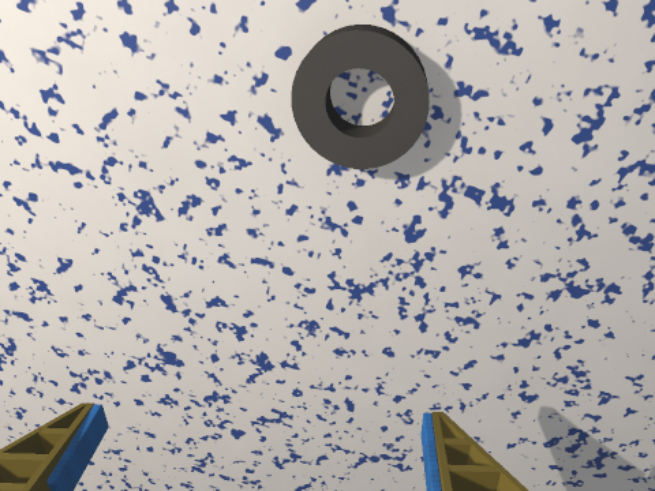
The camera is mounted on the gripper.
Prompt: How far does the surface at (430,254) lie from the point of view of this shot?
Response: About 11.7 inches

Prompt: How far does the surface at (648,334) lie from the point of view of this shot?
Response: About 12.0 inches

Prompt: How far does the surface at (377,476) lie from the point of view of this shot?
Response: About 15.8 inches

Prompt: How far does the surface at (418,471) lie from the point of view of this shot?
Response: About 15.5 inches

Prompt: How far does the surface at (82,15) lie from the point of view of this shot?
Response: About 10.1 inches

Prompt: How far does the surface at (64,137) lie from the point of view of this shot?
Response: About 11.4 inches

